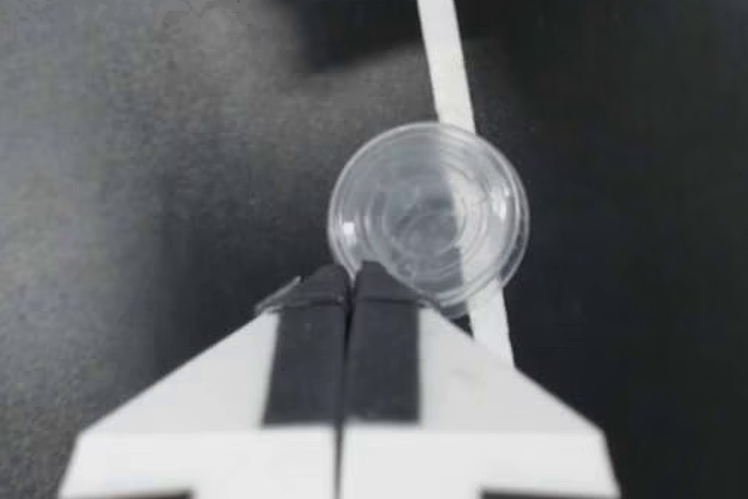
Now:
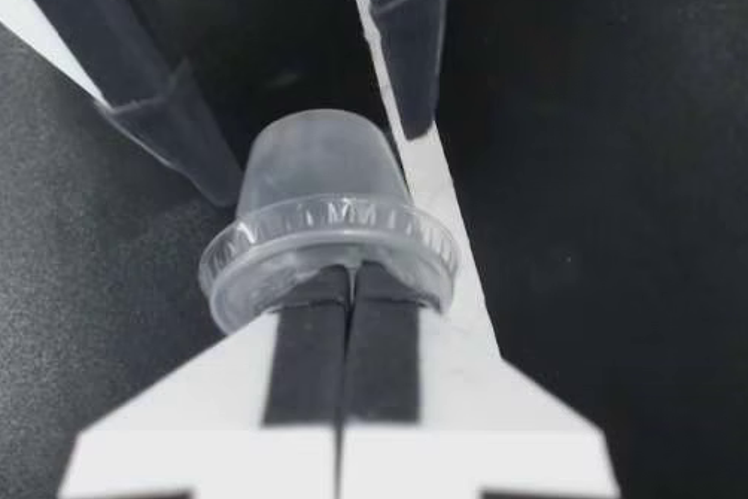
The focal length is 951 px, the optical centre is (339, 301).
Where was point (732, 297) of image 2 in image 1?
[692, 351]
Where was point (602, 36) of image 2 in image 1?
[620, 137]
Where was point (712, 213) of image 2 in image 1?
[685, 286]
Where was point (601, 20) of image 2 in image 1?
[620, 124]
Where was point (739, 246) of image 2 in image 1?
[702, 314]
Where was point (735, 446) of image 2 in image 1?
[680, 461]
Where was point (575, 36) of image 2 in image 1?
[599, 133]
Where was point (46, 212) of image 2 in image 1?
[156, 210]
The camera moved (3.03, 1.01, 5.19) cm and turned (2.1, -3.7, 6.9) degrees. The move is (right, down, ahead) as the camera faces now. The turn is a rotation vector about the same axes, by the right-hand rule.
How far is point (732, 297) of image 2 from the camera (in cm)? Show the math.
Match in image 1: (692, 351)
Lens distortion: small
With the camera's turn undone = (692, 351) rotated by (-2.1, 3.7, -6.9) degrees = (770, 340)
Shift in y = 340 - 297 = 43 px
Pixels from centre = 340 - 301 = 39 px
Depth = (focal length * move down - pixels from centre * move ahead) / shift = (951 * 1.01 - 39 * 5.19) / 43 = (960.51 - 202.41) / 43 = 758.1 / 43 = 17.6 cm
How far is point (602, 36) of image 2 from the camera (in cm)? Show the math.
Match in image 1: (620, 137)
Lens distortion: small
With the camera's turn undone = (620, 137) rotated by (-2.1, 3.7, -6.9) degrees = (666, 133)
Shift in y = 133 - 36 = 97 px
Pixels from centre = 133 - 301 = -168 px
Depth = (focal length * move down - pixels from centre * move ahead) / shift = (951 * 1.01 - (-168) * 5.19) / 97 = (960.51 - (-871.92)) / 97 = 1832.43 / 97 = 18.9 cm
